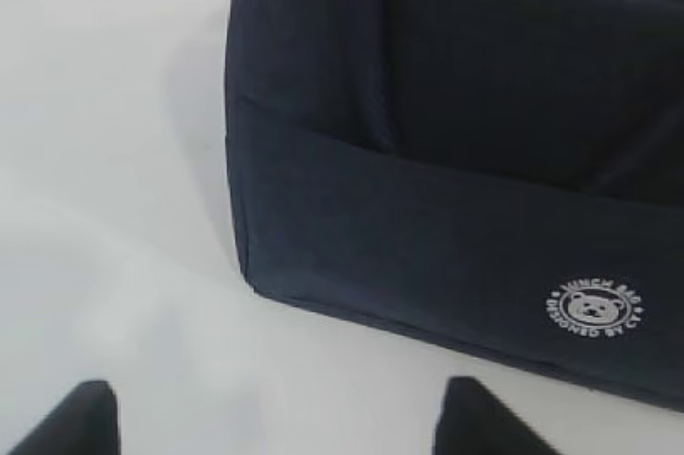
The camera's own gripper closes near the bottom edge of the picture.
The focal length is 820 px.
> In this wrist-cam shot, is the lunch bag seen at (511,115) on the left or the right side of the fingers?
The answer is right.
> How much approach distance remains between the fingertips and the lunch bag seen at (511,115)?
Still 6.6 inches.
